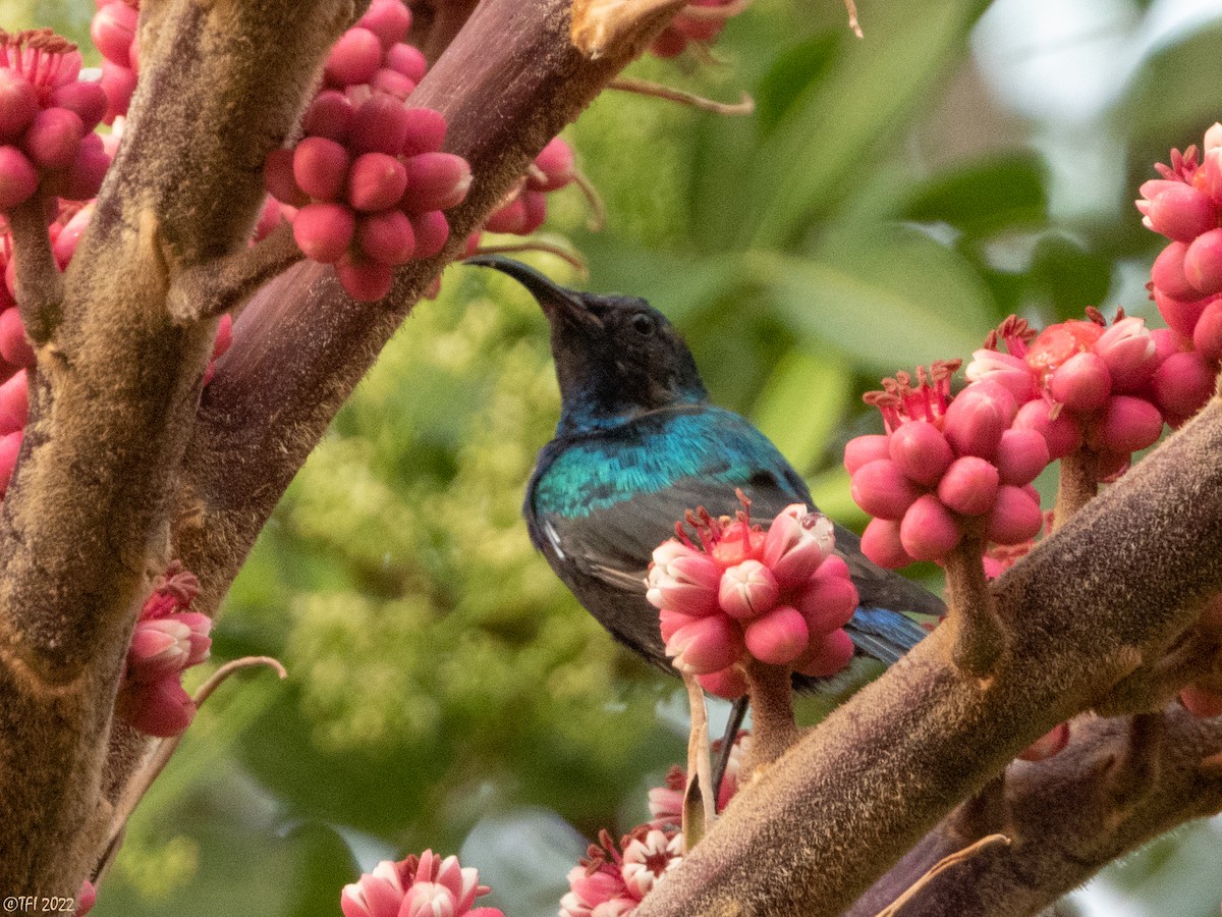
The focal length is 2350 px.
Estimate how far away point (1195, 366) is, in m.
0.344
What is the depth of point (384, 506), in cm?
45.2
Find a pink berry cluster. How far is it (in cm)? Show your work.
Position in the image: (753, 598)
Endpoints: (650, 600), (855, 595)
Size in the image = sqrt((855 - 650)**2 + (600 - 595)**2) = 205 px
Physical size ~ 2.9 cm
Distance from the camera = focal length * physical size / size in the image = 2350 * 2.9 / 205 = 33.2 cm
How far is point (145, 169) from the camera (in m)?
0.306
